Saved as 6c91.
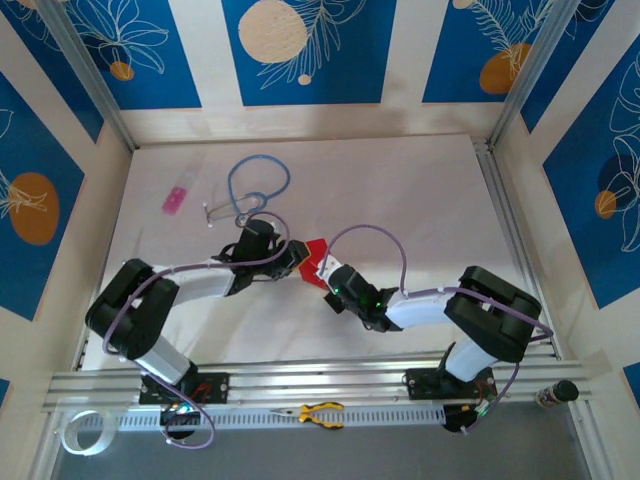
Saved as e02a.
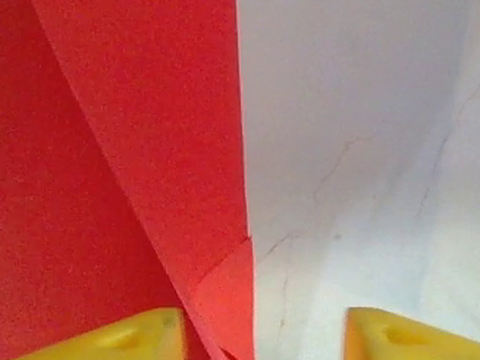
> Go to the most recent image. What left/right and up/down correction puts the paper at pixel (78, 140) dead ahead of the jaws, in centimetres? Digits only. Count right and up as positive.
-4.3, +1.0
